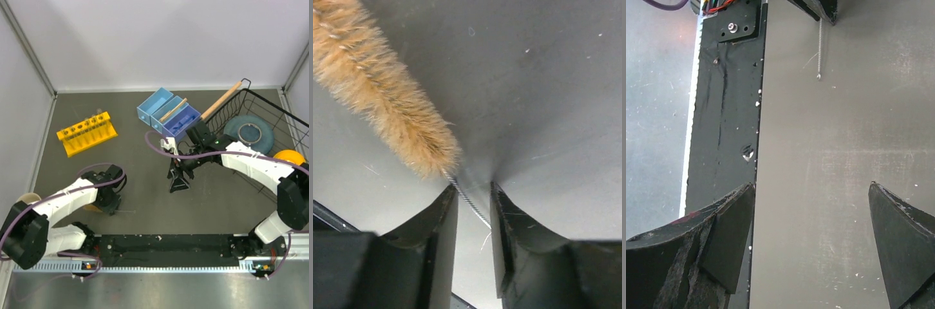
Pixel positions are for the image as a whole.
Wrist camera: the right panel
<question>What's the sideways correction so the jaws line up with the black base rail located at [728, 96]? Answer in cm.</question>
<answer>left: 12.1 centimeters</answer>
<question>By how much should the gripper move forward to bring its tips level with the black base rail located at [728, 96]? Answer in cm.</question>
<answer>about 21.1 centimeters</answer>
